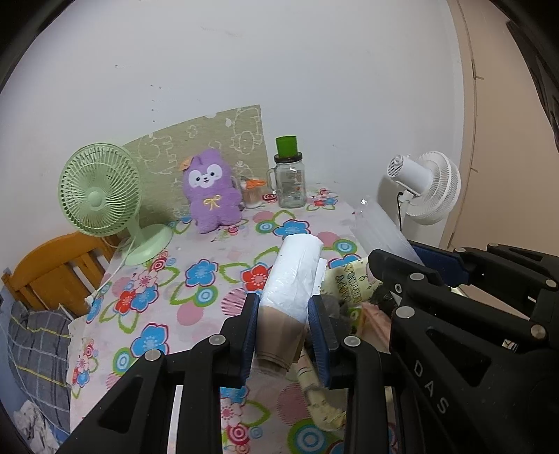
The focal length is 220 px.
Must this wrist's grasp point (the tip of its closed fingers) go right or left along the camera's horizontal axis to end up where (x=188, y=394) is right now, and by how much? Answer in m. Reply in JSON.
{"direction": "left", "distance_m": 0.027}

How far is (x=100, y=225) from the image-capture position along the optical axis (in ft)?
1.129

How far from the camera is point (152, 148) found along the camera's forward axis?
487 mm

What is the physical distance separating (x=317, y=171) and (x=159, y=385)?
722 mm

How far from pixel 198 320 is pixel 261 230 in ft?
0.847

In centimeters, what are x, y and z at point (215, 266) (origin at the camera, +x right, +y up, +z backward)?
(-13.6, -4.5, -42.6)

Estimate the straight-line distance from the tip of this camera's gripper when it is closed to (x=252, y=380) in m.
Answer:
0.181

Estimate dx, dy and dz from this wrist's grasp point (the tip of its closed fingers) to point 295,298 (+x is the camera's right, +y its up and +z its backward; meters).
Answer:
(0.008, 0.005, 0.014)

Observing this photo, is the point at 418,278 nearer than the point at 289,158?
Yes

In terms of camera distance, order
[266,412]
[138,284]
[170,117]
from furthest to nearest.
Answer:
[170,117] → [138,284] → [266,412]

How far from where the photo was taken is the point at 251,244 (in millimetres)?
467

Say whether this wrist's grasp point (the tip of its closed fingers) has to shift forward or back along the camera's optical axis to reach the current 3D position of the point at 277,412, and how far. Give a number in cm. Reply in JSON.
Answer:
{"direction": "forward", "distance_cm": 6.8}

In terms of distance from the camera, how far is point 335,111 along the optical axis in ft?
1.925

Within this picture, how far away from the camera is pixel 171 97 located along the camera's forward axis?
1.396ft

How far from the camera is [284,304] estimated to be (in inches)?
4.42

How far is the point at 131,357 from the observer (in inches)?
10.23

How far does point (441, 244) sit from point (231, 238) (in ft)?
4.365

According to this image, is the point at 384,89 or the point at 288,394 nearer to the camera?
the point at 288,394

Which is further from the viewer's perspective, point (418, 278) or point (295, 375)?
point (295, 375)

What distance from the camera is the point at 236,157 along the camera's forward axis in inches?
23.15

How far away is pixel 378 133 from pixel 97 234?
93.2cm

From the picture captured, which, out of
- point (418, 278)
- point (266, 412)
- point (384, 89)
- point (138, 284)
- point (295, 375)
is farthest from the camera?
point (384, 89)

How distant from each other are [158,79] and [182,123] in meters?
0.160

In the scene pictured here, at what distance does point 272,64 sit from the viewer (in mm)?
454

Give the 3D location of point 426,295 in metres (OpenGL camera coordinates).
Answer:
(0.057, -0.020, -0.069)

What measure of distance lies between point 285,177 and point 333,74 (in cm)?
40.1

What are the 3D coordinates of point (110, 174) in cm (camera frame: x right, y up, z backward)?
(-34.0, 13.8, -30.9)
